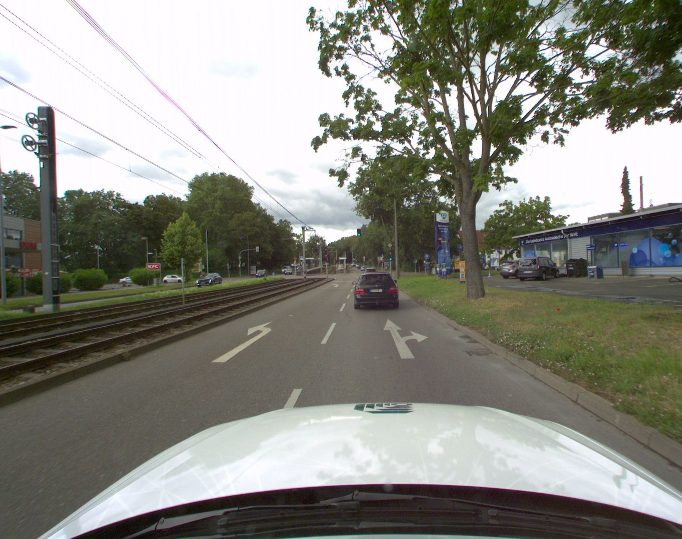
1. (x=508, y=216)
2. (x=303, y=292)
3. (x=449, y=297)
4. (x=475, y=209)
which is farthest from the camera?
(x=508, y=216)

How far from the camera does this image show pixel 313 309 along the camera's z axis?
47.1 ft

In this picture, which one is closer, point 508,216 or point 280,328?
point 280,328

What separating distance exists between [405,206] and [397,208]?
40.5 inches

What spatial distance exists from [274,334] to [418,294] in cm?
1018

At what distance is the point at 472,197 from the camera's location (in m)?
12.0

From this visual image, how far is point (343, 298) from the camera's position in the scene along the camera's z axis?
1942cm

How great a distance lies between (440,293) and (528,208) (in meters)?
33.7

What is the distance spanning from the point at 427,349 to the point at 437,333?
1.71 m

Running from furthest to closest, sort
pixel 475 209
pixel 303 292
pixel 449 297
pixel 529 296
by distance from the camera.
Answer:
pixel 303 292, pixel 449 297, pixel 475 209, pixel 529 296

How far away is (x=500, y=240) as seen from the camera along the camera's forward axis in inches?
1764

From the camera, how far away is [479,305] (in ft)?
36.8

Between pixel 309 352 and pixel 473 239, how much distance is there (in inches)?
317

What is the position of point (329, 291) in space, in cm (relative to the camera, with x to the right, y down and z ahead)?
(-79, 154, 2612)

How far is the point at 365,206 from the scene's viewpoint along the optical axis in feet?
138

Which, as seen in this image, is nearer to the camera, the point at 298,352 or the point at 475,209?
the point at 298,352

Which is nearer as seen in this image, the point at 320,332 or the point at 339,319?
the point at 320,332

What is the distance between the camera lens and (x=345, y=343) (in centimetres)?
762

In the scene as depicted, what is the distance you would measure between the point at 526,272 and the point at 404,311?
677 inches

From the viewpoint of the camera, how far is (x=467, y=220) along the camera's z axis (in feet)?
40.9

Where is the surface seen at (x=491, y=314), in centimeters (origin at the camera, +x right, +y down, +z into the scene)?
(391, 117, 897)

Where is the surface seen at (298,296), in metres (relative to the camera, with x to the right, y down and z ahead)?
(-2.39, 1.51, 20.37)

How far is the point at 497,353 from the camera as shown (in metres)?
6.08
